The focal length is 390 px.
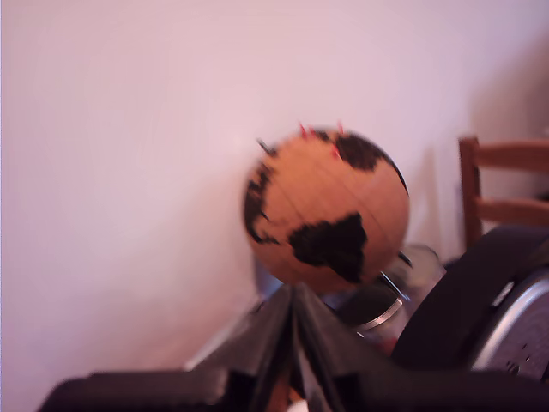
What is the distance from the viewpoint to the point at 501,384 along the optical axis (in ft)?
0.179

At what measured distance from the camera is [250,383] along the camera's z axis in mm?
70

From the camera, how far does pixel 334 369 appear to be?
0.079 metres

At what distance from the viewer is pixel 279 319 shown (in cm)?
10.4

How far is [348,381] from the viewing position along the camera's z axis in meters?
0.063

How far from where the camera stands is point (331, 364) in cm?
8.1

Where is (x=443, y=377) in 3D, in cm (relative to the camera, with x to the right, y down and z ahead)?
(2.4, 2.5, 5.6)

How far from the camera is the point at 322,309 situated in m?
0.109

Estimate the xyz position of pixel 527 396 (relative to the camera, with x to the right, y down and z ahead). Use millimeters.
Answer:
(34, 26, 52)

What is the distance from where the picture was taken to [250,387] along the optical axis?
0.071 metres

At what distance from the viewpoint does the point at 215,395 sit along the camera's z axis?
0.054 meters

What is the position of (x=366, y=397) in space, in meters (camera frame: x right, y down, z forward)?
(0.012, 0.026, 0.052)
